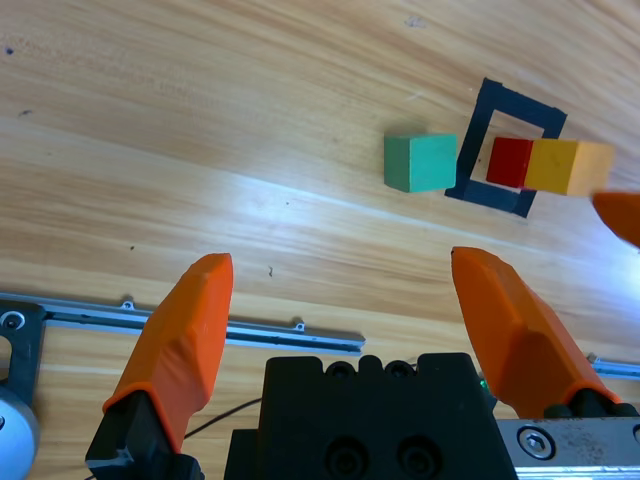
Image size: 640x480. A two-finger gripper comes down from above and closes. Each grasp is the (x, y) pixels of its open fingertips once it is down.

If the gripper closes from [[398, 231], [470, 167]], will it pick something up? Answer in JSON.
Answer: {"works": false, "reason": "slips"}

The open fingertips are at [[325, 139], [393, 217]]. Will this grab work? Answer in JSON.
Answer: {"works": false, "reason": "slips"}

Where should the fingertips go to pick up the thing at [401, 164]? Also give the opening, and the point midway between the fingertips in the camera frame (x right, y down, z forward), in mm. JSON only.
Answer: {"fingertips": [[379, 118], [438, 197]], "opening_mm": 87, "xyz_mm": [74, -67, 317]}

